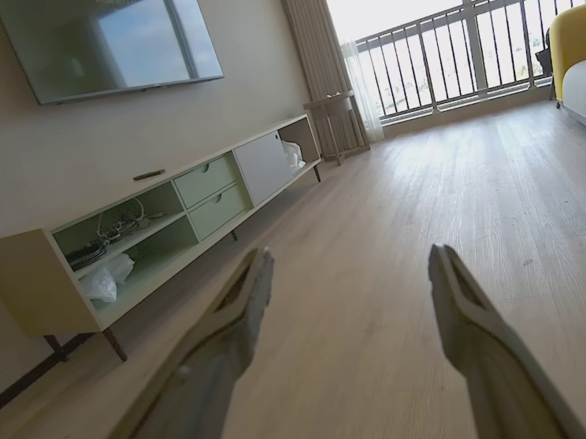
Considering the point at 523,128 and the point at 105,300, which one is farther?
the point at 523,128

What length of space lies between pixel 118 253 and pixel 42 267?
0.705 feet

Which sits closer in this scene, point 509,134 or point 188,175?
point 188,175

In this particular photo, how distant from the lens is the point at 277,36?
3285 mm

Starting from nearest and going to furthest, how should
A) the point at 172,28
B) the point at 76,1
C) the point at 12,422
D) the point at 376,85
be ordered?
the point at 12,422 → the point at 76,1 → the point at 172,28 → the point at 376,85

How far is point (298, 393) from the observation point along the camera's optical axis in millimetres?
955

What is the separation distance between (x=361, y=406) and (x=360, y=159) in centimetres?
247.9

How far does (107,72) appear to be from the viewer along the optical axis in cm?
175.5

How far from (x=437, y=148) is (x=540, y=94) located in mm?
1177

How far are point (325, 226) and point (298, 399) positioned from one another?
1081 mm

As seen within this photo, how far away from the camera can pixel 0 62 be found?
149.2 centimetres

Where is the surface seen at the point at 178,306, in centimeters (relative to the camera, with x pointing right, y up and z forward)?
(-45.3, -35.0, 167.7)

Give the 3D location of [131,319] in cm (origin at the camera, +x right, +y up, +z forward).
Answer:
(-64.7, -40.5, 172.1)

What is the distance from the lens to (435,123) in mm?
3401

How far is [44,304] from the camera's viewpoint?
134.6 cm

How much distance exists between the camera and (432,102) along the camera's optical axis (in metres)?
3.461

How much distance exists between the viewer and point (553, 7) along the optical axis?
2782mm

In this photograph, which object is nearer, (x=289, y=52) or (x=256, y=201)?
(x=256, y=201)

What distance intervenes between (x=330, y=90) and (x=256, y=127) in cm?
108.6

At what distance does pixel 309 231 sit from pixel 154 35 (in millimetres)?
1257

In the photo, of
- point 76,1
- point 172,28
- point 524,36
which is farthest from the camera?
point 524,36

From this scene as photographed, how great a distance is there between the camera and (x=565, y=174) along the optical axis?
59.16 inches

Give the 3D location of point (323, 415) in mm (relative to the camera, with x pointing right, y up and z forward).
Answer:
(67, -420, 860)
